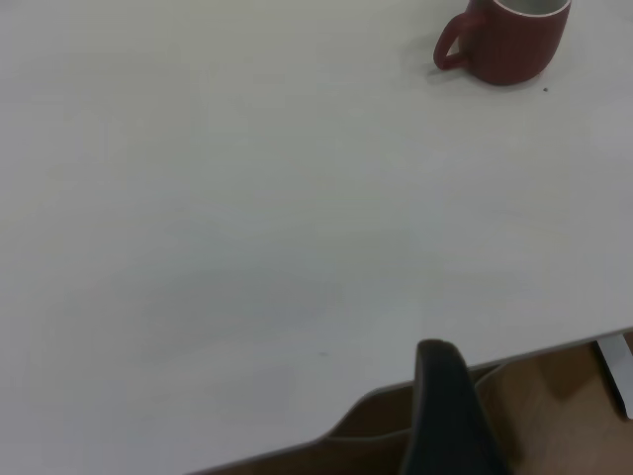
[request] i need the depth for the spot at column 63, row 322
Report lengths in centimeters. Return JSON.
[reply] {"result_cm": 46.5}
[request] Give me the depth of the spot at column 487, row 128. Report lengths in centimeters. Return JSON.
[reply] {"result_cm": 56.6}
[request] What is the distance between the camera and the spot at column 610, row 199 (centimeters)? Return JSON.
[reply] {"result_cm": 53.5}
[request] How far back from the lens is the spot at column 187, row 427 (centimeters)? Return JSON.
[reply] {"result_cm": 43.4}
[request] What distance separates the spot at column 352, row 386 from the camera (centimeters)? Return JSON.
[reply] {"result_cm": 45.2}
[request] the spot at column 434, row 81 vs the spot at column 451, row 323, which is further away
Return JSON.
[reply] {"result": "spot at column 434, row 81"}
